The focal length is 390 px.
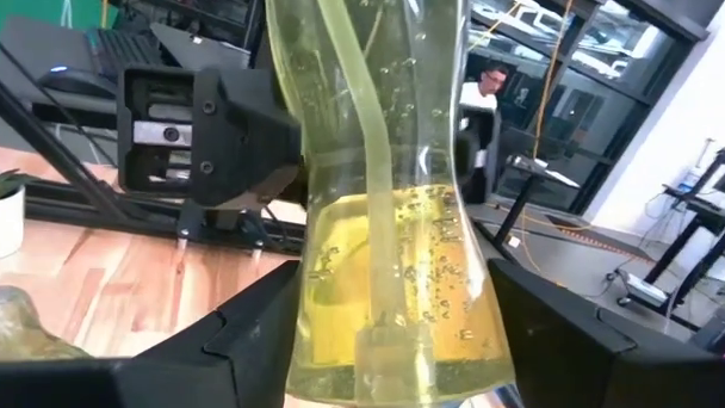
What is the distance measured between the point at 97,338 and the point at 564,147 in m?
4.877

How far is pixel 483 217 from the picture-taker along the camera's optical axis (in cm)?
380.6

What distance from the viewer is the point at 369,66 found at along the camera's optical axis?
0.090 m

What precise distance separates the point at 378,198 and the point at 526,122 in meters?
4.267

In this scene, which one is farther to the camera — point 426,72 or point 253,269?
point 253,269

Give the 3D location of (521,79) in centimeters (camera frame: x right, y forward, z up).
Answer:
(155.6, 374.1, 121.7)

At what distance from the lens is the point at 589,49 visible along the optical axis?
12.790 ft

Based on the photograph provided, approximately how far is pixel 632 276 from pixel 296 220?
11.748ft

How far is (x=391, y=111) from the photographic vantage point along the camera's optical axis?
90 millimetres

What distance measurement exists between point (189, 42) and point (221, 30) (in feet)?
4.641

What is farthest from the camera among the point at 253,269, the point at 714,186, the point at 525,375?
the point at 714,186

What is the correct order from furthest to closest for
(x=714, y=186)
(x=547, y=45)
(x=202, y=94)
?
(x=547, y=45) → (x=714, y=186) → (x=202, y=94)

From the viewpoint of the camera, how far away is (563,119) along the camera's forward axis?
13.925 ft

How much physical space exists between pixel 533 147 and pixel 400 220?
124.31 inches

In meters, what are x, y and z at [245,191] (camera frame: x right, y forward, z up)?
(-0.044, 0.146, 0.005)

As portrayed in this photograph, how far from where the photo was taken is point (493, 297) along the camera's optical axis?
0.087 metres

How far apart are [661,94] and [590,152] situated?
912 millimetres

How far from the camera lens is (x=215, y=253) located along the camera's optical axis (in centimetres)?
57.2

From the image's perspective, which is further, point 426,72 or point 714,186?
point 714,186

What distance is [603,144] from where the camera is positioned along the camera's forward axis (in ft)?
14.838

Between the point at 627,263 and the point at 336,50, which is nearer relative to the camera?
the point at 336,50

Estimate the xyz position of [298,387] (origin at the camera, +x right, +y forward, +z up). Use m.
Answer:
(-0.014, 0.083, -0.040)

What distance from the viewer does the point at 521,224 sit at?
404.7 cm
